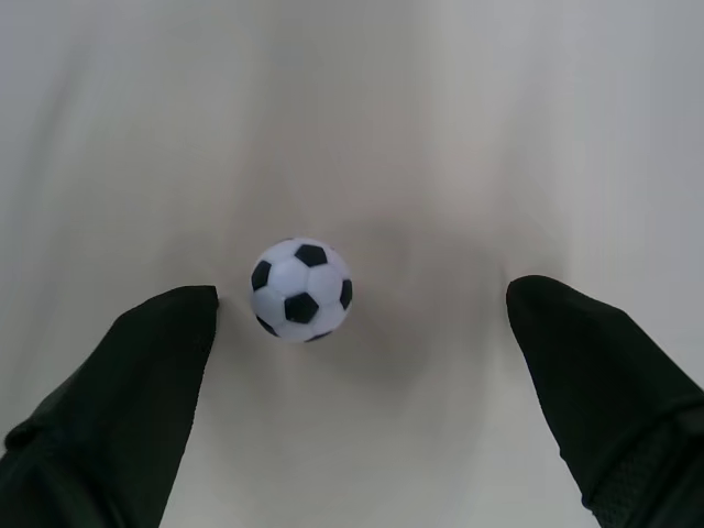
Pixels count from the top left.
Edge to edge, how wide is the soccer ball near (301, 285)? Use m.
0.021 meters
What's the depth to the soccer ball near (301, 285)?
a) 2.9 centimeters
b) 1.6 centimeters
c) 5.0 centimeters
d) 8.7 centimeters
d
